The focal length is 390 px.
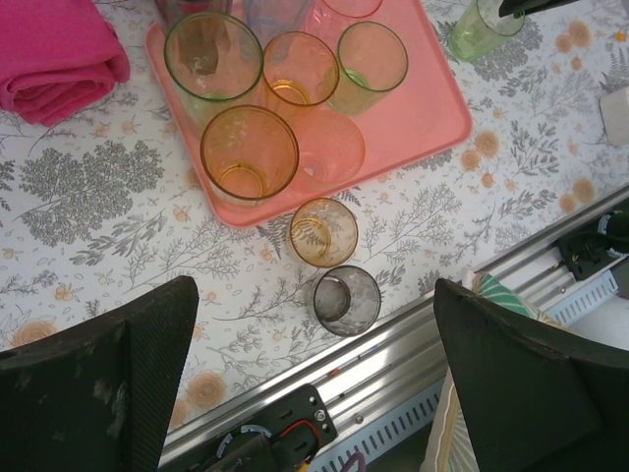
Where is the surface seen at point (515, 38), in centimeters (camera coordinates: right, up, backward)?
(31.9, 30.9, -59.4)

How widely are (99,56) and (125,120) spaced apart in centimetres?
7.5

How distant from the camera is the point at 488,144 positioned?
21.94 inches

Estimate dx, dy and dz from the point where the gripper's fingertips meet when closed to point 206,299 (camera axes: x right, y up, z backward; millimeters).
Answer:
(-119, -52, -288)

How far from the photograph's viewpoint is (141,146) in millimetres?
439

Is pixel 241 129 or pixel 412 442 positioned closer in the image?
pixel 241 129

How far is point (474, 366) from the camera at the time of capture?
11.1 centimetres

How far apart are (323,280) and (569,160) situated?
43.9 centimetres

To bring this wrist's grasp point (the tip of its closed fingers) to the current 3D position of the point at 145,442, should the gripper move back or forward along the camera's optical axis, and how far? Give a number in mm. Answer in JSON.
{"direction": "back", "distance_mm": 44}

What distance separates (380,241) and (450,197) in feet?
0.41

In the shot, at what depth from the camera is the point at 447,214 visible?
52.6cm

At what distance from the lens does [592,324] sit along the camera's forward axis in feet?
1.86

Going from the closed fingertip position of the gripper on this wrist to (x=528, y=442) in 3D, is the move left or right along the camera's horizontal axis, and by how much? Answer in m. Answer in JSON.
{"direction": "right", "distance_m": 0.046}

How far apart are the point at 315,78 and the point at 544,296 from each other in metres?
0.44

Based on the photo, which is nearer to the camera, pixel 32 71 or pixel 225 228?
pixel 32 71

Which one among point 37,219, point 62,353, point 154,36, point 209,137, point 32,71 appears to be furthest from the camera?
point 154,36

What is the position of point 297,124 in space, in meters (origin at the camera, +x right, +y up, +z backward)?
(-0.015, 0.125, -0.427)

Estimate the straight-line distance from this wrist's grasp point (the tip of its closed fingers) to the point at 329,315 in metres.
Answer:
0.32

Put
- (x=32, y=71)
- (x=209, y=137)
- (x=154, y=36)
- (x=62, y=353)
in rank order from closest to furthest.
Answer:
(x=62, y=353)
(x=209, y=137)
(x=32, y=71)
(x=154, y=36)

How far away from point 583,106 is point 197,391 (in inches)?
27.74

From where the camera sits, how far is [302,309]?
1.517ft

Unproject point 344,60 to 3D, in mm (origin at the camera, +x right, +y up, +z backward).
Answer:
(42, 220, -478)

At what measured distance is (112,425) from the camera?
87 mm

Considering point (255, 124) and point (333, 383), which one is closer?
point (255, 124)

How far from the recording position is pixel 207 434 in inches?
16.54

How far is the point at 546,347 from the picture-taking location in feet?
0.26

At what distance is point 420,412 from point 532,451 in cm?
44.6
